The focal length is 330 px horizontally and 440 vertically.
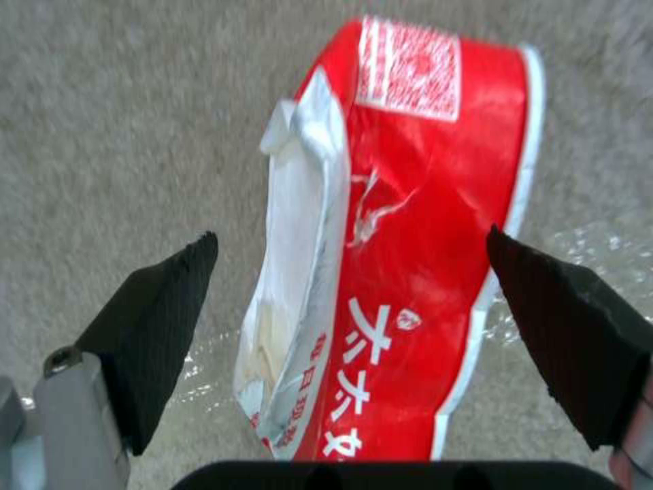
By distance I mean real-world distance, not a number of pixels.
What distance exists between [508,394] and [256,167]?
0.469ft

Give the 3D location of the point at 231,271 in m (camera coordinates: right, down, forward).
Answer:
(-0.046, 0.009, 0.160)

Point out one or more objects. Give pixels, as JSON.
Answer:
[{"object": "flattened carton", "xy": [401, 251]}]

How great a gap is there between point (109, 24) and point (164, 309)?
116mm

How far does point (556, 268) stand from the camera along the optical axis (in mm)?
91

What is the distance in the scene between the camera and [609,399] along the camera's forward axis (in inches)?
2.91

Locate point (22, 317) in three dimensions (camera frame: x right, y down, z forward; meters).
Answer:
(-0.167, 0.029, 0.180)

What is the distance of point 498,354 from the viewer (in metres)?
0.157

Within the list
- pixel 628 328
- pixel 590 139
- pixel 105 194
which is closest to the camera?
pixel 628 328

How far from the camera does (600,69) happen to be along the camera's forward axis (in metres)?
0.126

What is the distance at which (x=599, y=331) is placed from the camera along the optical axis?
0.076 meters

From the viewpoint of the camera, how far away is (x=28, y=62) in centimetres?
15.2

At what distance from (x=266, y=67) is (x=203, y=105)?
3.1 cm

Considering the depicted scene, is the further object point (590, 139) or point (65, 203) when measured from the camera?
point (65, 203)

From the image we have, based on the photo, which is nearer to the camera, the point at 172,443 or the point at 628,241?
the point at 628,241

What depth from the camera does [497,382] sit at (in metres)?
0.158

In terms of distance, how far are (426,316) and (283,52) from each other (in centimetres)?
10.2

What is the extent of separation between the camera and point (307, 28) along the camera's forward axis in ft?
0.444
